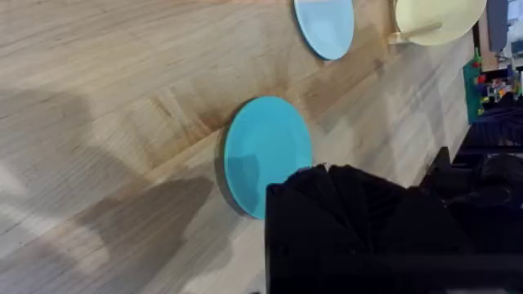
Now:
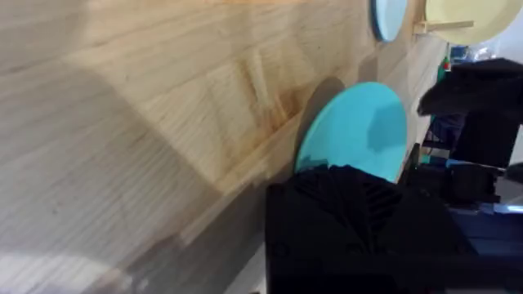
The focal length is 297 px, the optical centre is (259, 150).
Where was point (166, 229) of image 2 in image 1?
[104, 202]
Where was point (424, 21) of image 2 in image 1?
[397, 31]
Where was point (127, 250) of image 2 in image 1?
[75, 212]
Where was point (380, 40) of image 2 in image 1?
[325, 60]
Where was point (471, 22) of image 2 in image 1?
[439, 23]
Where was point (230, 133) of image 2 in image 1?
[151, 142]
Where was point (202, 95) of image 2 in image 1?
[121, 120]
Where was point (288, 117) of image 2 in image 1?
[212, 129]
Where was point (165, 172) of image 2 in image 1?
[98, 167]
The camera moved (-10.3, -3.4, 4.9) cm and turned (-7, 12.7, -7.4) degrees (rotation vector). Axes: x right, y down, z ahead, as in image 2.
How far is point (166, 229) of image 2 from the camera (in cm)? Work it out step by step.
In image 1: (104, 202)
Lens distortion: small
Corrected for the turn = (104, 202) rotated by (7, -12.7, 7.4) degrees = (6, 143)
Shift in x = 6 - 166 = -160 px
Pixels from centre = 6 - 259 = -253 px
Depth = (focal length * move right - pixels from centre * move ahead) / shift = (297 * (-10.3) - (-253) * 4.9) / (-160) = (-3059.1 - (-1239.7)) / (-160) = -1819.4 / (-160) = 11.4 cm
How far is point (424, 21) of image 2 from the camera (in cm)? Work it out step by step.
In image 1: (397, 31)
Lens distortion: small
Corrected for the turn = (397, 31) rotated by (7, -12.7, 7.4) degrees = (344, 13)
Shift in x = 344 - 424 = -80 px
Pixels from centre = 344 - 259 = 85 px
Depth = (focal length * move right - pixels from centre * move ahead) / shift = (297 * (-10.3) - 85 * 4.9) / (-80) = (-3059.1 - 416.5) / (-80) = -3475.6 / (-80) = 43.4 cm
